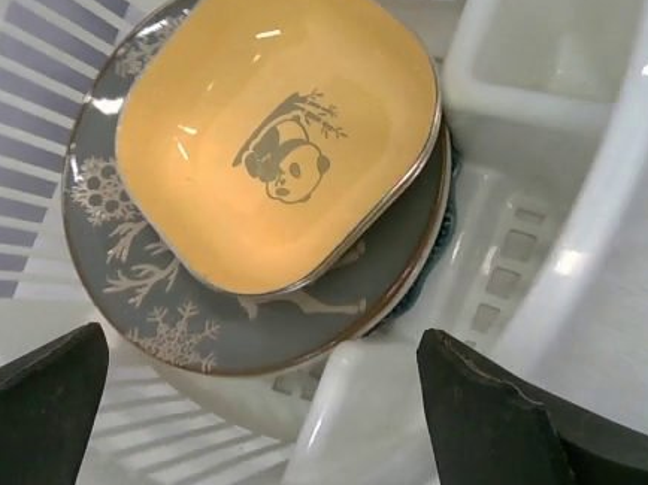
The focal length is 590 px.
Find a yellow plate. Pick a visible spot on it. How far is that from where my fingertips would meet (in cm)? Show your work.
Where the fingertips would meet: pixel (260, 344), depth: about 14.9 cm
Yellow plate: pixel (282, 117), depth: about 27.3 cm
Ahead = object depth - fingertip depth = 27.3 - 14.9 = 12.4 cm
Right of the fingertips: about 0.5 cm
Down from the fingertips: about -9.2 cm
Total distance = sqrt(ahead^2 + right^2 + down^2) = sqrt(12.4^2 + 0.5^2 + (-9.2)^2) = 15.4 cm
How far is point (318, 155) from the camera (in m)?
0.26
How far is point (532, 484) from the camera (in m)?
0.08
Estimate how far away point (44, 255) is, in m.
0.44
